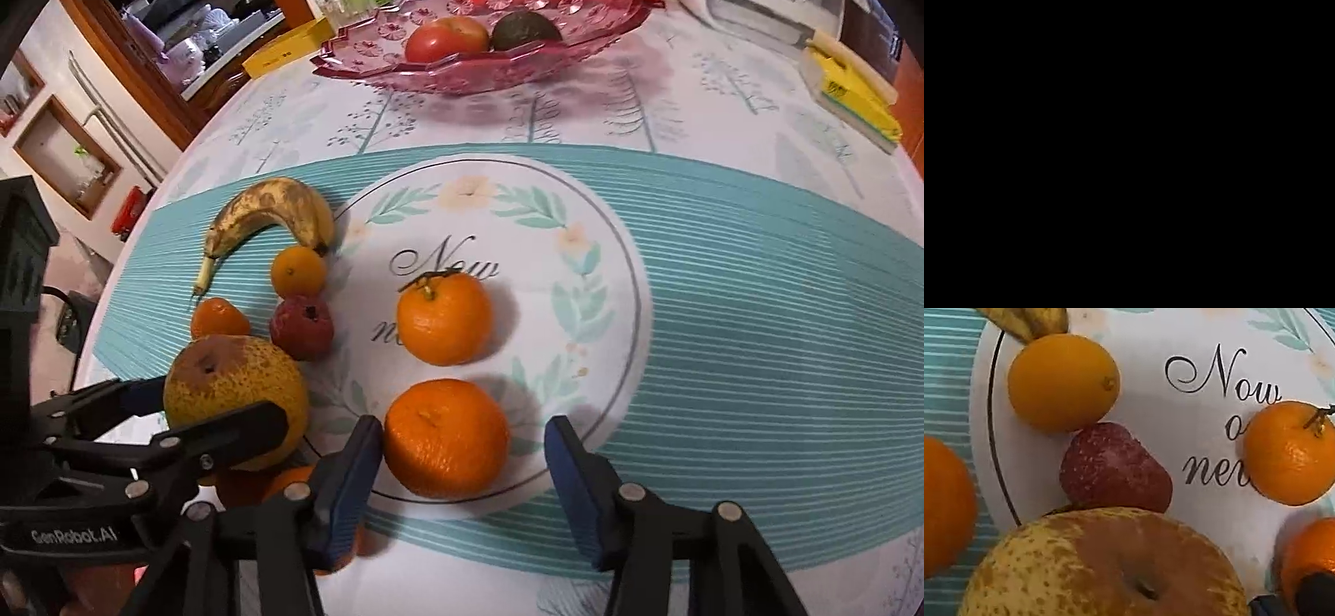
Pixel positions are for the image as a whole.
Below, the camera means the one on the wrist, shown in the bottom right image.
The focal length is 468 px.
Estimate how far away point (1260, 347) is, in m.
0.20
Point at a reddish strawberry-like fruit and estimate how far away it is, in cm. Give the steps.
Position in the image: (1114, 469)
Endpoints: (1061, 463), (1165, 469)
Apparent size = sqrt((1165 - 1061)^2 + (469 - 463)^2) = 104 px
Real size ≈ 3.1 cm
Depth = focal length * real size / apparent size = 468 * 3.1 / 104 = 13.9 cm
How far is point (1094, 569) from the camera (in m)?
0.09
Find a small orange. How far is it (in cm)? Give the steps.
Position in the image: (1063, 382)
Endpoints: (1009, 401), (1116, 363)
Apparent size = sqrt((1116 - 1009)^2 + (401 - 363)^2) = 114 px
Real size ≈ 3.5 cm
Depth = focal length * real size / apparent size = 468 * 3.5 / 114 = 14.4 cm
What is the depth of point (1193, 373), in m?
0.18
